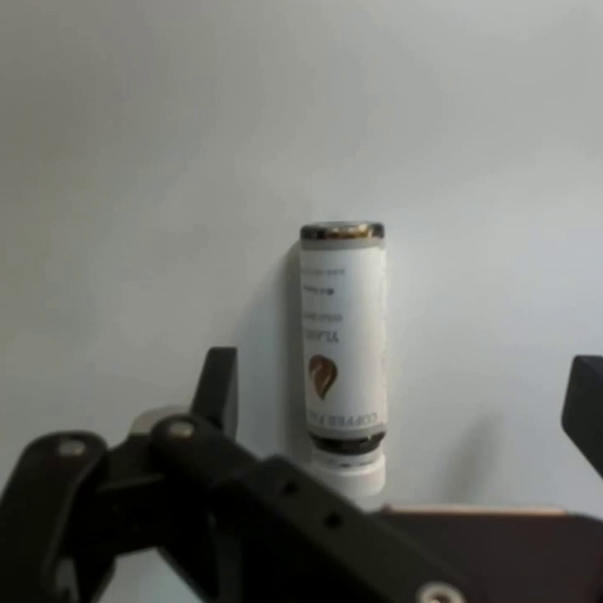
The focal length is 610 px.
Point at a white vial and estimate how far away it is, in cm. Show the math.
Pixel: (341, 254)
Opposite edges: (303, 359), (384, 359)
Size in pixels = 384 − 303 = 81 px
Actual size ≈ 2.2 cm
Distance = focal length × actual size ÷ size in pixels = 610 × 2.2 ÷ 81 = 16.6 cm
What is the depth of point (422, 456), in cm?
19.8
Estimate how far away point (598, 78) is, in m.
0.18
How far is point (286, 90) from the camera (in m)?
0.17
